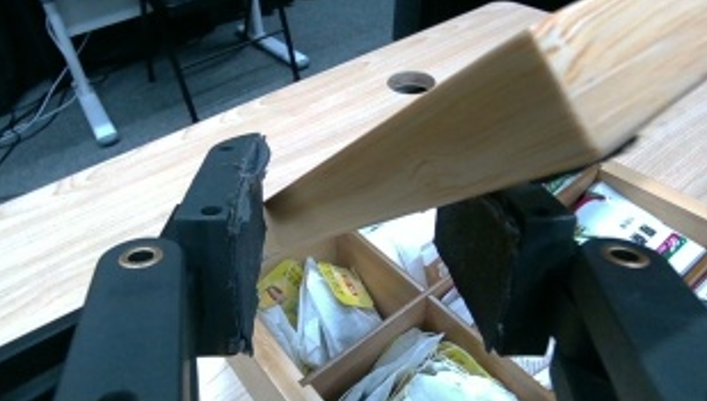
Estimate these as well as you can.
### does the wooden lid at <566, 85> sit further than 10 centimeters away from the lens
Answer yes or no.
No

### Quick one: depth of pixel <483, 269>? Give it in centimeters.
9.2 centimeters

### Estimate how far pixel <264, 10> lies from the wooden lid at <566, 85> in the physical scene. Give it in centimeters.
250.7 centimeters

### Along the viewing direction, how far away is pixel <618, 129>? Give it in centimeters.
4.9 centimeters

